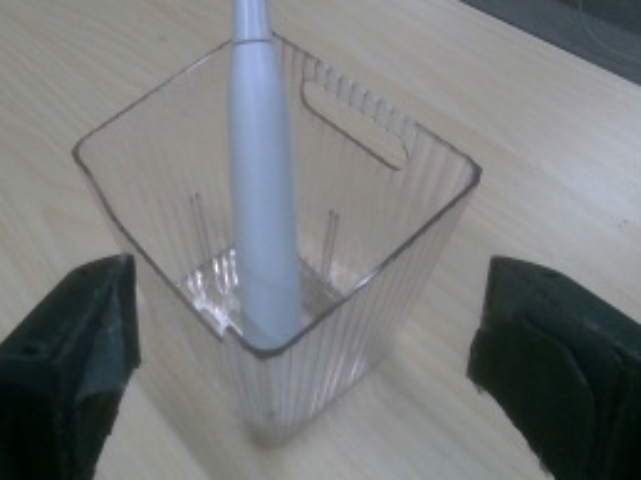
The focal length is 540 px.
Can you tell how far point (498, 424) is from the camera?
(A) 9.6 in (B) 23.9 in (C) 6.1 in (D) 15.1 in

A

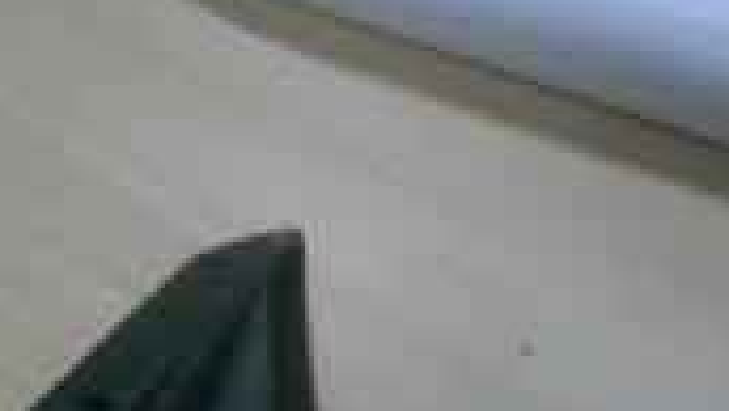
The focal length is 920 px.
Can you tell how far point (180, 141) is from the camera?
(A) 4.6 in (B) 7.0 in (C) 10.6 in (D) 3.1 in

B

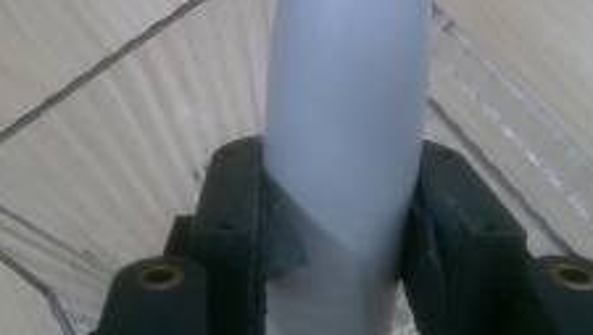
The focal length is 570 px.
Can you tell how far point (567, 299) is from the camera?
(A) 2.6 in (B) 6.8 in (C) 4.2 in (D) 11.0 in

A

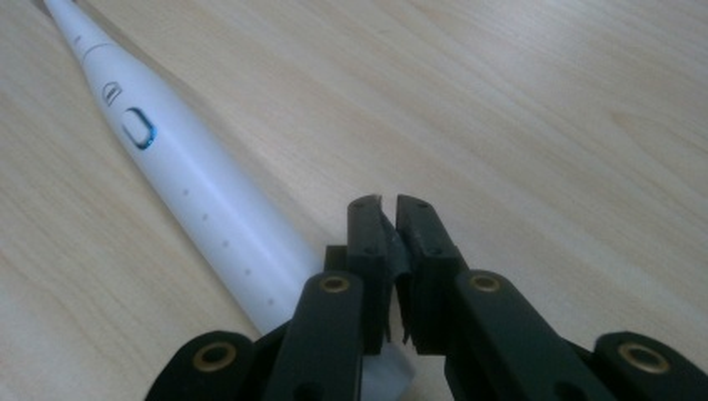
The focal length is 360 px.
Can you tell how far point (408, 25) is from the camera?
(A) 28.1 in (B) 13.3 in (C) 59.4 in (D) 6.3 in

D

